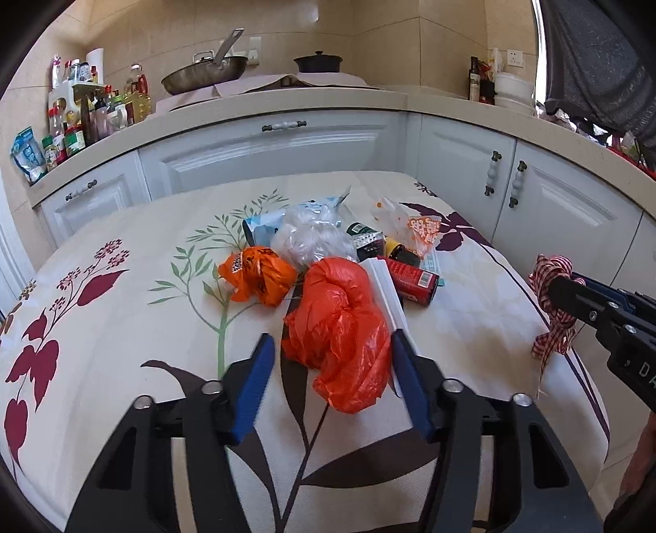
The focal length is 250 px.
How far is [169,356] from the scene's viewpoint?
0.457ft

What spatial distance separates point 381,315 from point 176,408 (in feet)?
0.32

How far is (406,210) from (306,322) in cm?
23.3

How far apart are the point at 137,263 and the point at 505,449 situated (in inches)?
13.25

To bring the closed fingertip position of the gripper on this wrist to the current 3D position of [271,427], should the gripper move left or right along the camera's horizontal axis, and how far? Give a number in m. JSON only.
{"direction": "left", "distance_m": 0.031}

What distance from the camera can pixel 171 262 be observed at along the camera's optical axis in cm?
22.4

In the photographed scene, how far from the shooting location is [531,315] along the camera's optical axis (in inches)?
6.22

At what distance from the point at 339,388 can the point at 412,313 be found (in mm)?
94

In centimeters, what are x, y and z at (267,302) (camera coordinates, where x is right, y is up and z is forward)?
(-4.3, -1.9, 16.7)

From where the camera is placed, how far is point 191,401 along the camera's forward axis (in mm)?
65

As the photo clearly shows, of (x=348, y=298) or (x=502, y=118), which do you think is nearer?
(x=348, y=298)

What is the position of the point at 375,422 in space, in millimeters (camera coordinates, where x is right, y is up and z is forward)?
(22, -76, 112)

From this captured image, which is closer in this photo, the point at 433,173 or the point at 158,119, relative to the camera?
the point at 158,119

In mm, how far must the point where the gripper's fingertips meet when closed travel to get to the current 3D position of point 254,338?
57

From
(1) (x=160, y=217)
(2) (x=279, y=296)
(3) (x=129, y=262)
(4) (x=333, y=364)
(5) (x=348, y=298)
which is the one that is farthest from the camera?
(1) (x=160, y=217)

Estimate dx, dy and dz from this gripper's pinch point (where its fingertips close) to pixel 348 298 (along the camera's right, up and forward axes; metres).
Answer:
(0.009, 0.022, 0.003)

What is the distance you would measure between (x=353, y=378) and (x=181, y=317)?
5.68 inches

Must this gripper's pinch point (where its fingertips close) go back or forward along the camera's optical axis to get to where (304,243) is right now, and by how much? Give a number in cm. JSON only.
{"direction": "forward", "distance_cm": 4.8}

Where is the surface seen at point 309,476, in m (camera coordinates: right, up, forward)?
(-0.010, -0.094, 0.090)

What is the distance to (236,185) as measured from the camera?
40.4 centimetres

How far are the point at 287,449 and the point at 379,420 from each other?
1.94 inches

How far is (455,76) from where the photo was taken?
0.69 metres

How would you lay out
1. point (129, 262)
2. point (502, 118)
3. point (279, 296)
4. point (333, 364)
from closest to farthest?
point (333, 364) → point (279, 296) → point (129, 262) → point (502, 118)

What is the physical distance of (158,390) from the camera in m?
0.12

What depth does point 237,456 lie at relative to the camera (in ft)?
0.31

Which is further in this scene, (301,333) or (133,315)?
(133,315)

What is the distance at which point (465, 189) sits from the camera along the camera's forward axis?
59.6 cm
